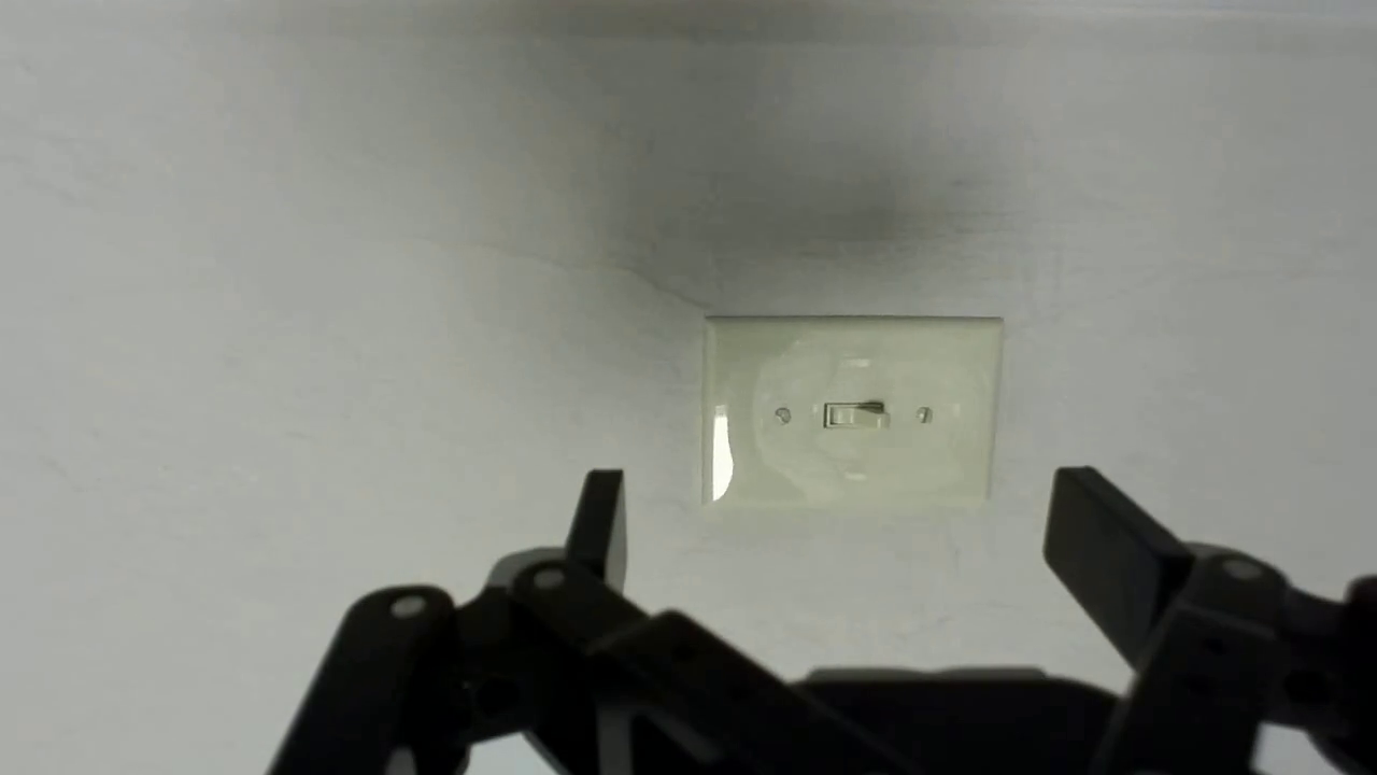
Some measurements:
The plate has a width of 83 mm.
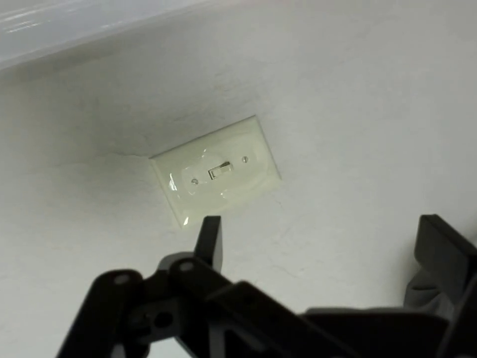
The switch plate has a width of 83 mm.
